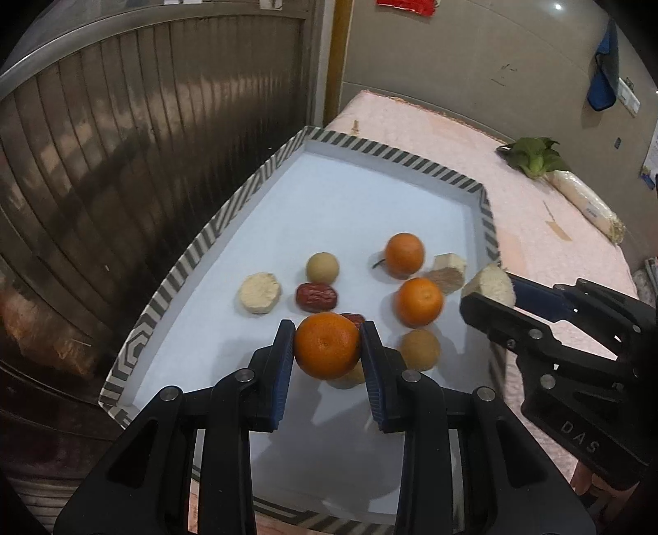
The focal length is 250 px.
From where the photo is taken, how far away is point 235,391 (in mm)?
69

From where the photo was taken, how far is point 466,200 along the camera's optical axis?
10.37 inches

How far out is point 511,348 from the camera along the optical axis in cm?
9.3

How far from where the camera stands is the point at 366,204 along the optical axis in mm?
247

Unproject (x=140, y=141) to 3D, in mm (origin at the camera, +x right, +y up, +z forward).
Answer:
(-190, 130, 183)

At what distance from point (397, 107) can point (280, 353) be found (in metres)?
0.591

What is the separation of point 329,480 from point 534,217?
17.13 inches

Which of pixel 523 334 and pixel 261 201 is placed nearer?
pixel 523 334

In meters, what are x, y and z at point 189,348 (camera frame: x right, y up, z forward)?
(-0.092, -0.054, 0.147)

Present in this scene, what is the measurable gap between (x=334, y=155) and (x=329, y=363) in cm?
25.3

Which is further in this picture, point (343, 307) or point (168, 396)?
point (343, 307)

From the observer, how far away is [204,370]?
14.1 centimetres

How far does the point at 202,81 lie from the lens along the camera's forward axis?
226mm

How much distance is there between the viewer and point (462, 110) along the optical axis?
587mm

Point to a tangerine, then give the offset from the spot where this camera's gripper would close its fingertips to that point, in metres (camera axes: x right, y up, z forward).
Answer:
(326, 345), offset (0.001, 0.002, -0.025)

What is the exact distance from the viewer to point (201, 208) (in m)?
0.340

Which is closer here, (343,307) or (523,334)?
(523,334)

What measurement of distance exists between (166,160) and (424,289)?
0.298m

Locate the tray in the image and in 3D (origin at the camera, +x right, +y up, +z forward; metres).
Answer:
(394, 154), at (0.080, 0.131, 0.263)
